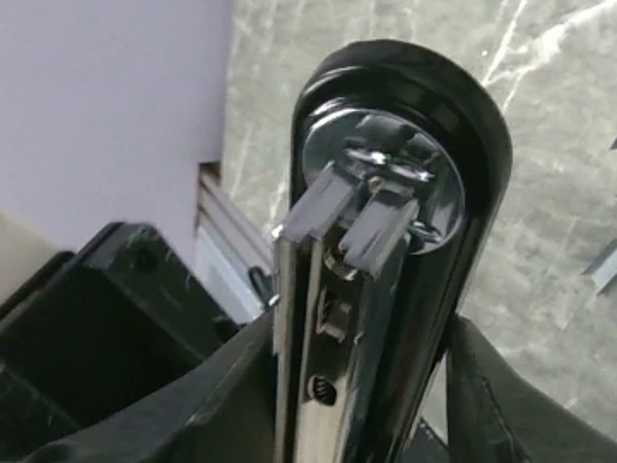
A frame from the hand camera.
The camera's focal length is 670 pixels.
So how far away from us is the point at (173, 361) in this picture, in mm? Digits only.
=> 209
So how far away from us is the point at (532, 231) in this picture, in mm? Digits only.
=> 343
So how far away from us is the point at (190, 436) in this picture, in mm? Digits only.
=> 82
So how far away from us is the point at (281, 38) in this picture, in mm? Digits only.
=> 569
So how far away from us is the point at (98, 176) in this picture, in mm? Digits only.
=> 722
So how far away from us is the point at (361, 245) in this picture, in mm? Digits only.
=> 101
